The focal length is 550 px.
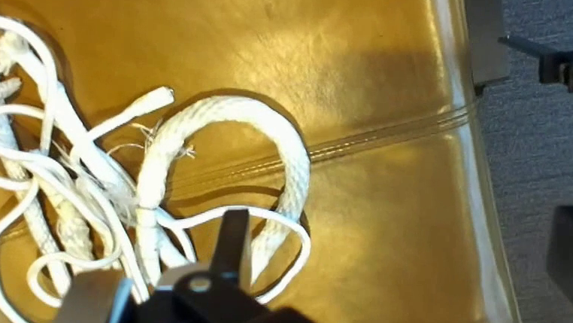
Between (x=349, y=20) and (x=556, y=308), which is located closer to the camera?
(x=349, y=20)

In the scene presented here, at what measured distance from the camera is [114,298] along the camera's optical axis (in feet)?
0.349

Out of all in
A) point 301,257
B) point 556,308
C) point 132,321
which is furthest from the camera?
point 556,308

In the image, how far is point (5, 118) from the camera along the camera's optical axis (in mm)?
390

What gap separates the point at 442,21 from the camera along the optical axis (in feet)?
1.188

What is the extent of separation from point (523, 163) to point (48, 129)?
1095mm

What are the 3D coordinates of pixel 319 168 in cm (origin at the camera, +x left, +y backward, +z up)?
(-2.4, -40.4, -0.5)

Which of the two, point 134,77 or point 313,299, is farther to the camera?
point 313,299

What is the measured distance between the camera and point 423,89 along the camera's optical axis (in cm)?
38.0

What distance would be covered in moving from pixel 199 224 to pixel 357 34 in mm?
181

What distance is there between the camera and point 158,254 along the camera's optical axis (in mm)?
410

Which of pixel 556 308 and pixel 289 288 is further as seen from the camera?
pixel 556 308

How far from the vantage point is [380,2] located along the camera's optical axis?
35.5 centimetres

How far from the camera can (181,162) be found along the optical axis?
0.404 m

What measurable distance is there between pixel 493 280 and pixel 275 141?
0.210 metres

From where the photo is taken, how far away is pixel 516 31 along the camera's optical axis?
1133 millimetres

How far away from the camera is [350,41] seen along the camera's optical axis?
36.6 cm

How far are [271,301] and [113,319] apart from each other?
13.88 inches

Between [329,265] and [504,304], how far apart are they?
5.86 inches

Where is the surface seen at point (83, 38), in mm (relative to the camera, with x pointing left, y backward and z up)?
(134, -370, 81)

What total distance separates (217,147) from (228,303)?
29.5 cm

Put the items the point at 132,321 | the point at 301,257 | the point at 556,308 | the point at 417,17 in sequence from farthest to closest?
the point at 556,308, the point at 301,257, the point at 417,17, the point at 132,321

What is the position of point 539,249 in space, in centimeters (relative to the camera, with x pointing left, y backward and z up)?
(-60.8, -130.3, -21.2)
